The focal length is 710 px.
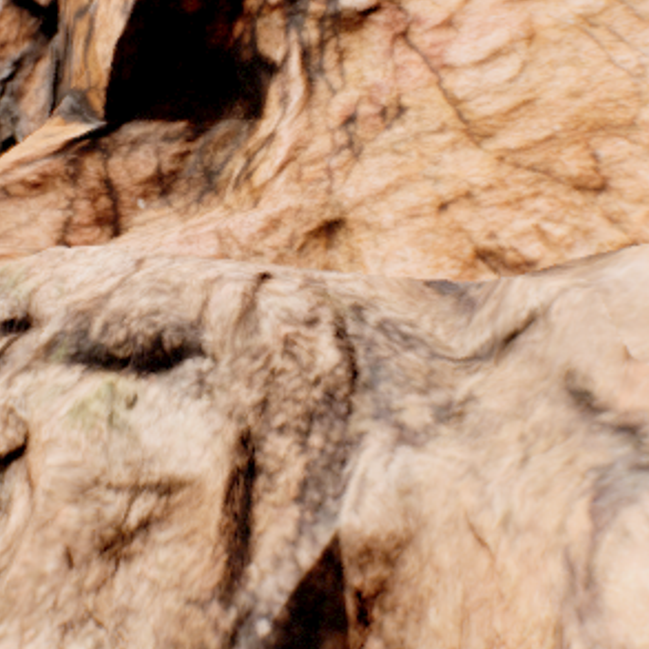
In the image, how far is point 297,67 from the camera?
1148 cm

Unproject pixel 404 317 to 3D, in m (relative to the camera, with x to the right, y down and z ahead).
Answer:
(0.41, -0.07, 3.98)

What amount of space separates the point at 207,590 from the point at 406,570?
2.61 feet

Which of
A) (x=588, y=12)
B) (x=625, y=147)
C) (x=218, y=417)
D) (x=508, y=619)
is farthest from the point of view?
(x=588, y=12)

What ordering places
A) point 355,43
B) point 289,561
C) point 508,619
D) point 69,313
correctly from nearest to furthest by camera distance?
point 508,619 < point 289,561 < point 69,313 < point 355,43

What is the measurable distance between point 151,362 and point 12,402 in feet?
4.05

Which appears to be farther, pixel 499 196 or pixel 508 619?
pixel 499 196

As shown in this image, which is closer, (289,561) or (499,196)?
(289,561)

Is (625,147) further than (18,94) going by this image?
No

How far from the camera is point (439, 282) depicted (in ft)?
14.7

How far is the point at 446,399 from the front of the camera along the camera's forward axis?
3.45m

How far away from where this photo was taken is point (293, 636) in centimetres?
292

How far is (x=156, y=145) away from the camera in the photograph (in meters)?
12.2

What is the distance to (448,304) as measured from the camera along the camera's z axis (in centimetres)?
403

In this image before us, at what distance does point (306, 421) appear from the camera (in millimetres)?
3382

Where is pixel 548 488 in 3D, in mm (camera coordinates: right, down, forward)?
(636, 445, 2345)

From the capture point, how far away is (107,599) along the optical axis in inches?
127

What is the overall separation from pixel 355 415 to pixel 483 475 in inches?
29.3

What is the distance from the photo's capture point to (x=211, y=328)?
388 cm

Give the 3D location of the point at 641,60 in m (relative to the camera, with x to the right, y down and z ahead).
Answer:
(4.10, -3.50, 9.39)

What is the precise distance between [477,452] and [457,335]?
99cm

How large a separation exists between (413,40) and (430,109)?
4.92 feet

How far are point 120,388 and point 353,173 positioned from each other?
659 centimetres
